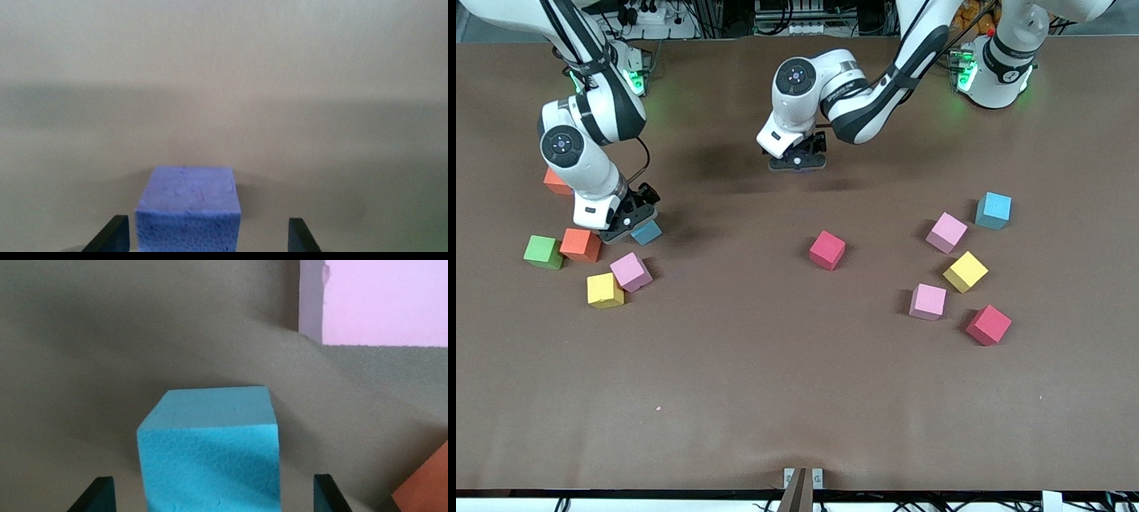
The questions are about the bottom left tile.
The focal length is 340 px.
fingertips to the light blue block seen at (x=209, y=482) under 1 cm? No.
